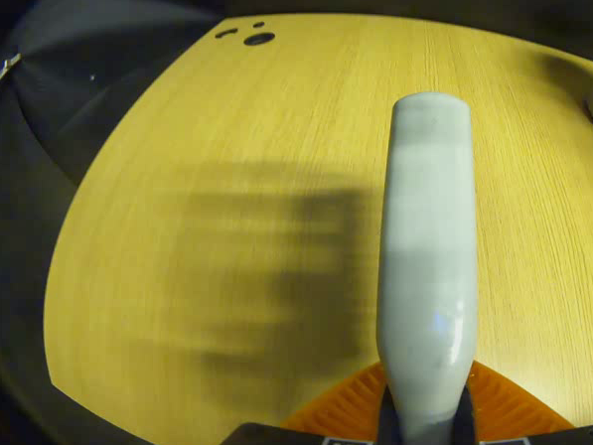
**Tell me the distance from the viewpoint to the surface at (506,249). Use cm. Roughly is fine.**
23

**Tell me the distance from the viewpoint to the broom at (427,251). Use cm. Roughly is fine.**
10

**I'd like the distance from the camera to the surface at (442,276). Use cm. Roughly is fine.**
9

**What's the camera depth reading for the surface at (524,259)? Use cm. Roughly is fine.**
22

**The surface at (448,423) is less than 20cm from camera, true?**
yes

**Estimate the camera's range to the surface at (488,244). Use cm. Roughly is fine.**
24

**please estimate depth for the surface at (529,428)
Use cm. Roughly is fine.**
6

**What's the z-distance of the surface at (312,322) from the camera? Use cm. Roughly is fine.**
23

